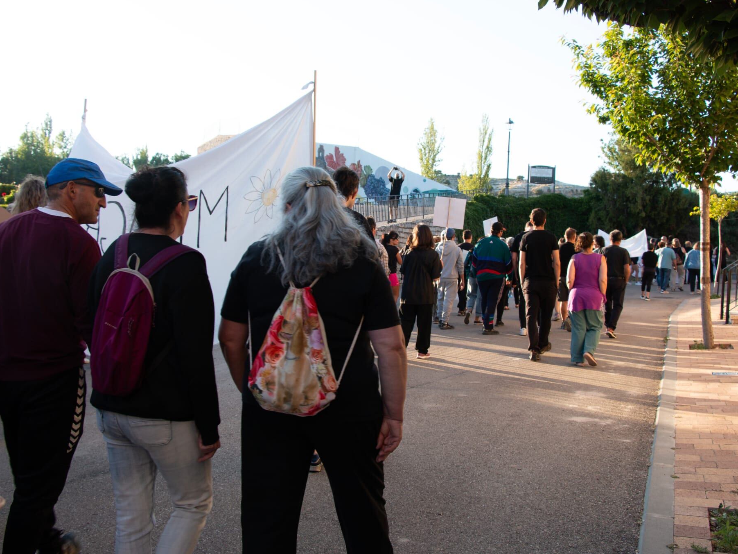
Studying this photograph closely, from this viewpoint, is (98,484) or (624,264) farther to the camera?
(624,264)

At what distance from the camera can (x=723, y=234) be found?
2932cm

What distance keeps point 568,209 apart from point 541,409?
37588 mm

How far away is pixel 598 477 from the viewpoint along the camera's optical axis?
455 cm

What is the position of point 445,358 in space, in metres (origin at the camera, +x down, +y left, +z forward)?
(1.11, -1.05, 9.10)

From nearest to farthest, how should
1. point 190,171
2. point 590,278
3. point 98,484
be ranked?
point 98,484 → point 190,171 → point 590,278

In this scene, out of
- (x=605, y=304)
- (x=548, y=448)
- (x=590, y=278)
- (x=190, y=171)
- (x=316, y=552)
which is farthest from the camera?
(x=605, y=304)

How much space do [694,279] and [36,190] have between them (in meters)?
26.4

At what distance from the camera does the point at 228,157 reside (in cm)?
704

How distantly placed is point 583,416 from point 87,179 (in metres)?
4.87

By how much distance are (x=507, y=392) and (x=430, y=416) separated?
4.58 ft

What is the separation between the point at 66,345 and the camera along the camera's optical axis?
2.88 metres

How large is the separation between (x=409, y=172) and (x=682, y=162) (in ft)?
131

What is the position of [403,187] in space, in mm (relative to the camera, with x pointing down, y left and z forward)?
(-6530, -2531, 48207)

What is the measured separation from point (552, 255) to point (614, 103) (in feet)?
10.1

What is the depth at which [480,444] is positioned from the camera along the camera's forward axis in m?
5.26

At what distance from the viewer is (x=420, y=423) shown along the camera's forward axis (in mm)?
5815

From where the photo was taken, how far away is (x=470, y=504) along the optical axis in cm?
408

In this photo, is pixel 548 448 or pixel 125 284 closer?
pixel 125 284

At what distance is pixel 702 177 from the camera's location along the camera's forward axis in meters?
9.90

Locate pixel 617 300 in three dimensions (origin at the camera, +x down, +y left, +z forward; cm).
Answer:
(43, -450, 1201)

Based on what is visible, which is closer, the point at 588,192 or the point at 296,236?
the point at 296,236

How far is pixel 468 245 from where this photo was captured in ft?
45.0
